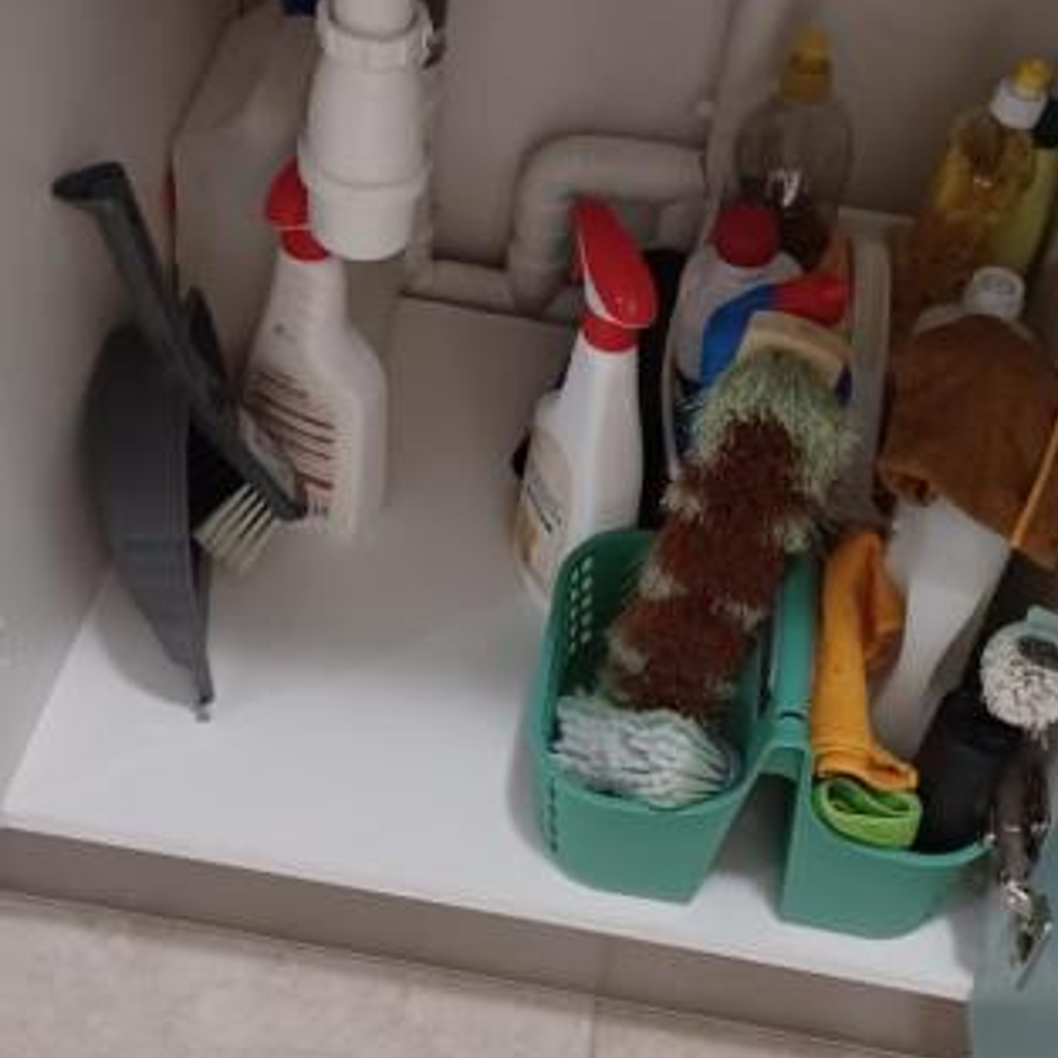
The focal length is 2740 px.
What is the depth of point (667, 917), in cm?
149.8
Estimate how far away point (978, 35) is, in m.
1.648
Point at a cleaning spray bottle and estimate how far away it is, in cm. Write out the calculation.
Location: (589, 410)
Endpoints: (545, 599), (620, 221)
Size in pixels = √((620 - 545)² + (599 - 221)²) = 385 px
Real size ≈ 21.5 cm
Depth = focal length × real size / size in pixels = 2740 × 21.5 / 385 = 153.0 cm
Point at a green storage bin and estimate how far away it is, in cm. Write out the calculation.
Location: (762, 748)
Endpoints: (545, 633), (917, 927)
Size in pixels = √((917 - 545)² + (927 - 633)²) = 474 px
Real size ≈ 25.3 cm
Depth = focal length × real size / size in pixels = 2740 × 25.3 / 474 = 146.2 cm
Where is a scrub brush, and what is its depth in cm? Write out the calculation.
Location: (708, 583)
Endpoints: (620, 792), (802, 363)
Size in pixels = √((802 - 620)² + (792 - 363)²) = 466 px
Real size ≈ 24.3 cm
Depth = focal length × real size / size in pixels = 2740 × 24.3 / 466 = 142.9 cm
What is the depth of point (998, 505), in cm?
137.9
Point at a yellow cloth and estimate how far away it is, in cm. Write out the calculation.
Location: (853, 660)
Endpoints: (853, 775), (860, 532)
Size in pixels = √((860 - 853)² + (775 - 532)²) = 243 px
Real size ≈ 12.9 cm
Depth = focal length × real size / size in pixels = 2740 × 12.9 / 243 = 145.5 cm
